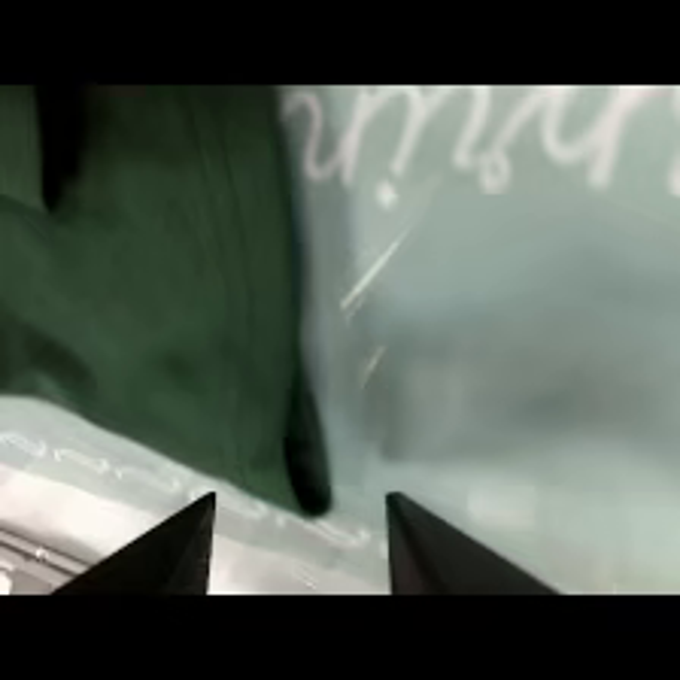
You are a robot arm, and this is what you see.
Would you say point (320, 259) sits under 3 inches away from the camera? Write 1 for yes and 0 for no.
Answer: 0
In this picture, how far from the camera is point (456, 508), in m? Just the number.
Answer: 0.189
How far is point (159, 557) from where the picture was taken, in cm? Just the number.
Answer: 14.8
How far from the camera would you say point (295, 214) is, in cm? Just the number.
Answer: 15.4
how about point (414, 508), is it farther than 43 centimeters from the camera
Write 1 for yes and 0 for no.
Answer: 0
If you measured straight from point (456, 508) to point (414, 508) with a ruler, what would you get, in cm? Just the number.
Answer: 1.7
